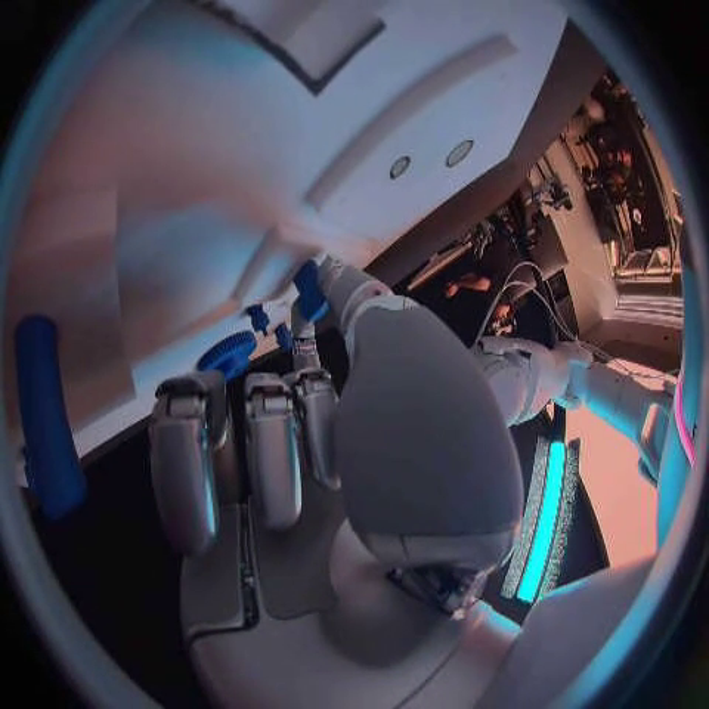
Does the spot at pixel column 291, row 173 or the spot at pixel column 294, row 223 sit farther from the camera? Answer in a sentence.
The spot at pixel column 294, row 223 is deeper.
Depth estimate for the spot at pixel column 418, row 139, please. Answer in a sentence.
It's roughly 2.6 inches from the lens.
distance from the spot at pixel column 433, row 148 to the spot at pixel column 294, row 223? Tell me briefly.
Looks like 3.0 inches.
